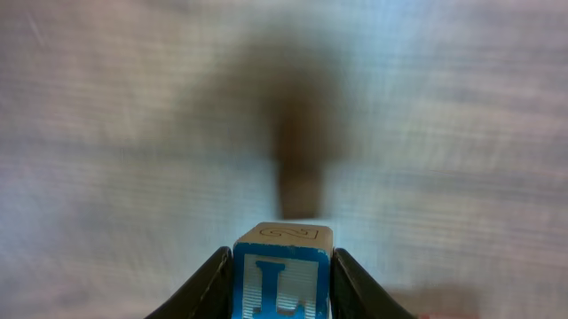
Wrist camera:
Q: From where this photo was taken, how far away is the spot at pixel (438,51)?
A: About 113 millimeters.
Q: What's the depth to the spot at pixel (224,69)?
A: The camera is 123 millimeters from the spot at pixel (224,69).
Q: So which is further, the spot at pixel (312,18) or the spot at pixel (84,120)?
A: My answer is the spot at pixel (84,120).
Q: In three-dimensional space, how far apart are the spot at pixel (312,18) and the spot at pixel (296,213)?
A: Around 86 millimeters, point to point.
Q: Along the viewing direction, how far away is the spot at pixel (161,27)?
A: Roughly 121 millimeters from the viewpoint.
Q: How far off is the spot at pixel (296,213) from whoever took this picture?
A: The spot at pixel (296,213) sits about 137 millimeters away.
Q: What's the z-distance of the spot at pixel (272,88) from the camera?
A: The spot at pixel (272,88) sits about 123 millimeters away.
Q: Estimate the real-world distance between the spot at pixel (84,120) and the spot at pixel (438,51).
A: Around 159 millimeters, point to point.
